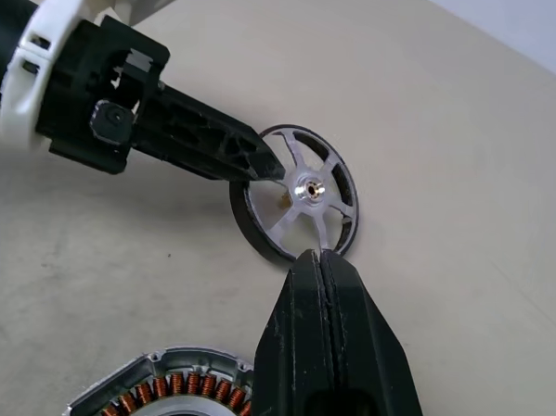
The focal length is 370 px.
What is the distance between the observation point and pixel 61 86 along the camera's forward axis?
4.95 inches

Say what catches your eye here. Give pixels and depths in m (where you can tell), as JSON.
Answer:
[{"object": "table", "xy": [466, 170]}, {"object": "spoked rotor", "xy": [301, 195], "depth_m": 0.196}, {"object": "motor housing", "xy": [165, 397], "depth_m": 0.122}]

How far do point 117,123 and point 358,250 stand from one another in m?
0.131

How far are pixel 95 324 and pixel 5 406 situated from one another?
0.121 feet

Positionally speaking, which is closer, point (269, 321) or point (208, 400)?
point (269, 321)

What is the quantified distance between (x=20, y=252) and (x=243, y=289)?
0.338 feet

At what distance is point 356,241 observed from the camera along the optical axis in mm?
199

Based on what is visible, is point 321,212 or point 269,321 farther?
point 321,212

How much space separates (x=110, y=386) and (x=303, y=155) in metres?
0.152

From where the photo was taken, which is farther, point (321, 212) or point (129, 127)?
point (321, 212)

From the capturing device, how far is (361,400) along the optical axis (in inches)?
2.26

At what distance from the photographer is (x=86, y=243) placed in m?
0.173

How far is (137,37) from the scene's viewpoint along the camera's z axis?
0.135m

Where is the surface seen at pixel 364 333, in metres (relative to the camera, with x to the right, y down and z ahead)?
(0.016, 0.023, 0.066)

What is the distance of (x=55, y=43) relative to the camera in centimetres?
11.8

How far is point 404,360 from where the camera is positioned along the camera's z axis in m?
0.064

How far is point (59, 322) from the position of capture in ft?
0.478

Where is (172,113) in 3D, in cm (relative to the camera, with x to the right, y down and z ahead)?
(-4.3, -3.9, 14.9)
